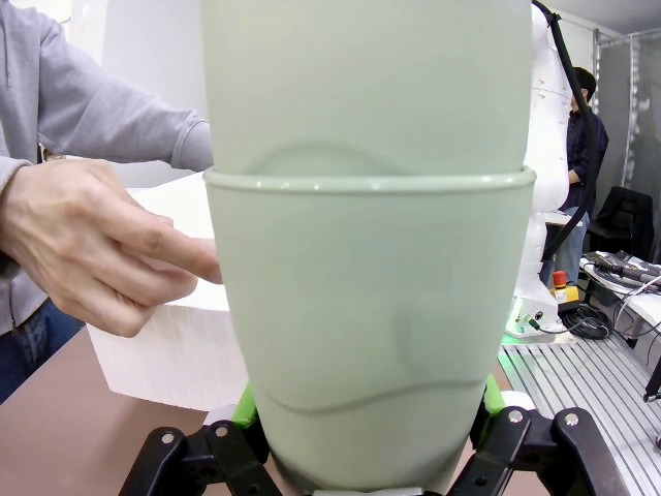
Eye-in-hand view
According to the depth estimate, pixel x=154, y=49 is 194 centimeters from the camera.
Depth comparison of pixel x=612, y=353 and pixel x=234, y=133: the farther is pixel x=612, y=353.
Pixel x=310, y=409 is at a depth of 8 centimeters.
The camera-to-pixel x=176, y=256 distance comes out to 17 centimeters.
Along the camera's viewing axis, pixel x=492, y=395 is 10 centimeters out.
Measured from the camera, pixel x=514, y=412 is 9 centimeters away.
